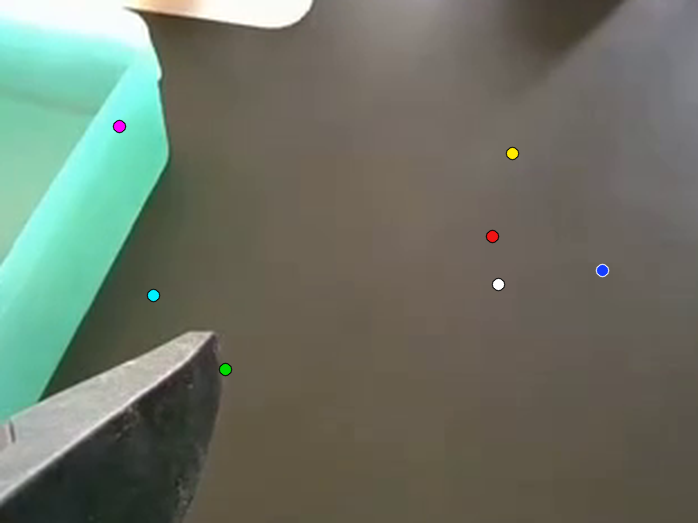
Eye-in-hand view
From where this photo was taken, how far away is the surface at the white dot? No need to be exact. Close to 29 centimetres.
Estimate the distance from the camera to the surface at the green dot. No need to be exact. It's about 28 centimetres away.
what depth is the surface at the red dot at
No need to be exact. The camera is 30 centimetres from the surface at the red dot.
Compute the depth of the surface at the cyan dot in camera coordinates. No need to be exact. Roughly 30 centimetres from the viewpoint.
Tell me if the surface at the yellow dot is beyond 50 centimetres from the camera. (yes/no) No.
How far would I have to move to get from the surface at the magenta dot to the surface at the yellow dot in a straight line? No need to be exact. That's roughly 16 centimetres.
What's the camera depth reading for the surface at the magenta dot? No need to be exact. Its depth is about 27 centimetres.
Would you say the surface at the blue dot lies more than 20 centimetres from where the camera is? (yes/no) Yes.
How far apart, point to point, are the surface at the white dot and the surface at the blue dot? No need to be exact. About 4 centimetres, straight-line.
